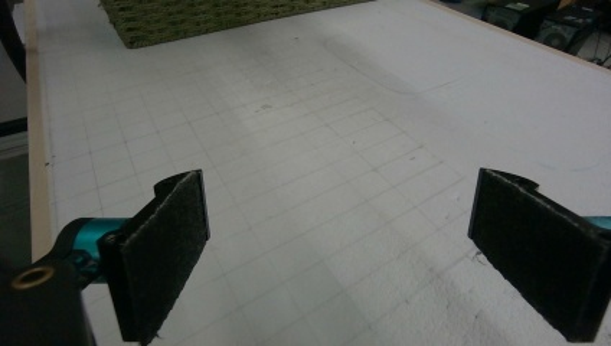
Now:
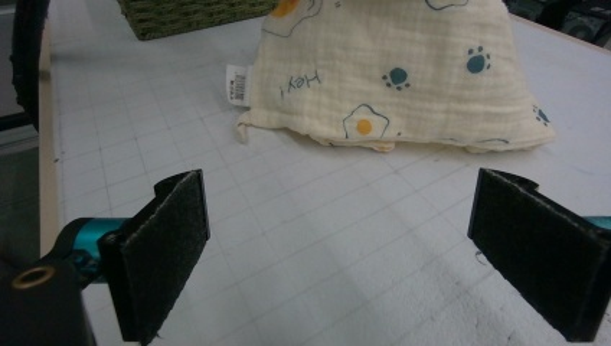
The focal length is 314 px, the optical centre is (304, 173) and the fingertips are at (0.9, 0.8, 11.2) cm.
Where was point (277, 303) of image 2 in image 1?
[262, 291]
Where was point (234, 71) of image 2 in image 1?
[220, 78]
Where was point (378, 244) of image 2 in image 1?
[357, 235]
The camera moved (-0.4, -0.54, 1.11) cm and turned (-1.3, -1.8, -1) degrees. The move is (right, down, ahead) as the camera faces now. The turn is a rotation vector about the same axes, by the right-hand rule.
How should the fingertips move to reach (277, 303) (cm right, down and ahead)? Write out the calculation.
Match in image 1: (262, 291)
Lens distortion: small
With the camera's turn undone = (262, 291) rotated by (1.3, 1.8, 1) degrees = (270, 282)
Shift in y = 282 - 303 = -21 px
Pixels from centre = 282 - 173 = 109 px
Depth = (focal length * move down - pixels from centre * move ahead) / shift = (314 * (-0.54) - 109 * 1.11) / (-21) = (-169.56 - 120.99) / (-21) = -290.55 / (-21) = 13.8 cm
Right of the camera = (x - centre x) * depth / focal length = (277 - 304) * 13.8 / 314 = -1.2 cm
Down from the camera = (y - centre y) * depth / focal length = (303 - 173) * 13.8 / 314 = 5.7 cm
From the fingertips = (right, down, depth) - fingertips = (-1.2, 5.7, 13.8) - (0.9, 0.8, 11.2) = (-2.1, 4.9, 2.6) cm
Between the fingers? no
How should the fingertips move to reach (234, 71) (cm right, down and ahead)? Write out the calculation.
Match in image 1: (220, 78)
Lens distortion: small
With the camera's turn undone = (220, 78) rotated by (1.3, 1.8, 1) degrees = (232, 70)
Shift in x = 232 - 234 = -2 px, too small to triangulate
Depth: about 24.5 cm
Right of the camera = (x - centre x) * depth / focal length = (234 - 304) * 24.5 / 314 = -5.5 cm
Down from the camera = (y - centre y) * depth / focal length = (71 - 173) * 24.5 / 314 = -8.0 cm
From the fingertips = (right, down, depth) - fingertips = (-5.5, -8.0, 24.5) - (0.9, 0.8, 11.2) = (-6.4, -8.8, 13.3) cm
Between the fingers? no
